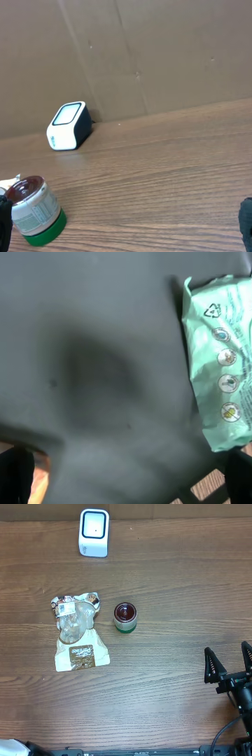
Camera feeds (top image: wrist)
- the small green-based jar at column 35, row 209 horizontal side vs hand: left
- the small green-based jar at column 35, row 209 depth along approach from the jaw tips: 16 cm
